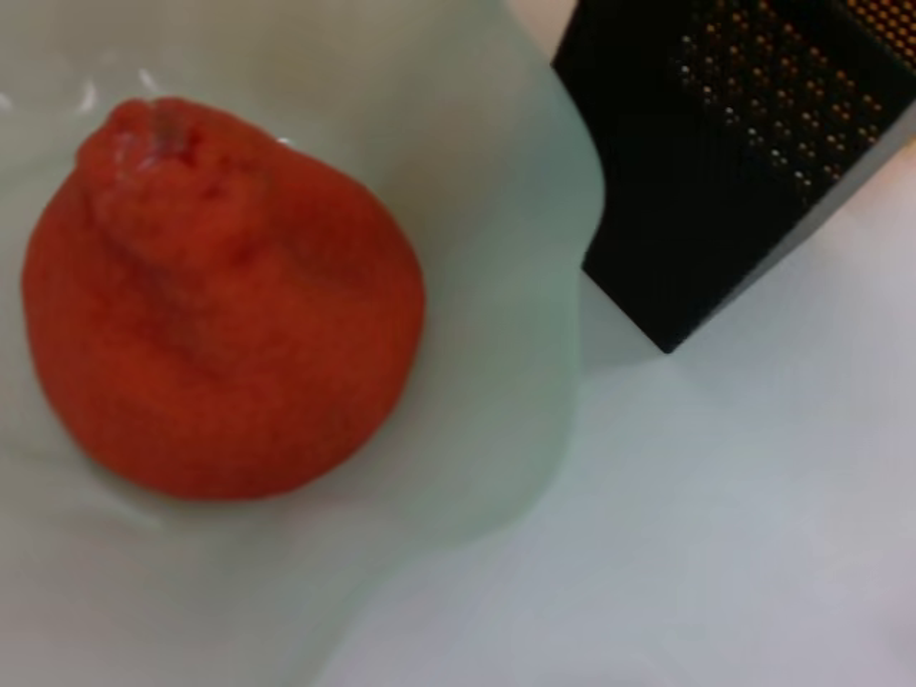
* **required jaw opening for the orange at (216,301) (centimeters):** 8.3
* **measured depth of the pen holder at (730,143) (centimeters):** 18.6
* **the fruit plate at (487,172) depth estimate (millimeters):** 211
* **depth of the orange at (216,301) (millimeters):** 161
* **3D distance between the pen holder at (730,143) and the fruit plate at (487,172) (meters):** 0.056
